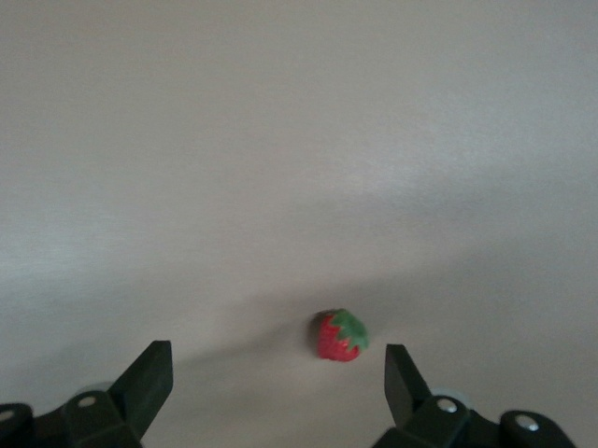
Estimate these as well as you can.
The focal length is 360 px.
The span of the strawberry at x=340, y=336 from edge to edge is 3.2 centimetres.
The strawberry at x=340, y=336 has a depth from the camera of 21.8 centimetres.
